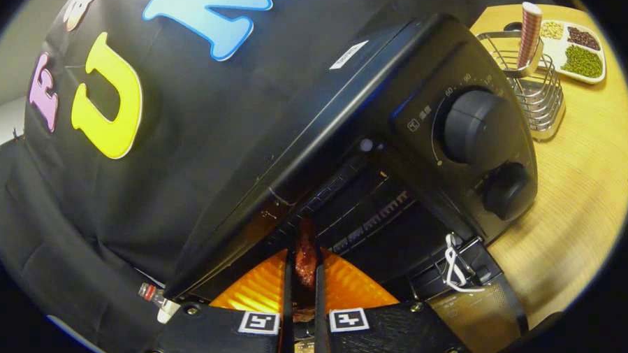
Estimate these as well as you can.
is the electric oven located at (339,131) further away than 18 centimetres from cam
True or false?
false
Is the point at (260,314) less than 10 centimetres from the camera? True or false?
true
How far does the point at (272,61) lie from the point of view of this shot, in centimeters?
roughly 35.5 centimetres
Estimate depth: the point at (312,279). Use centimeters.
roughly 10.8 centimetres
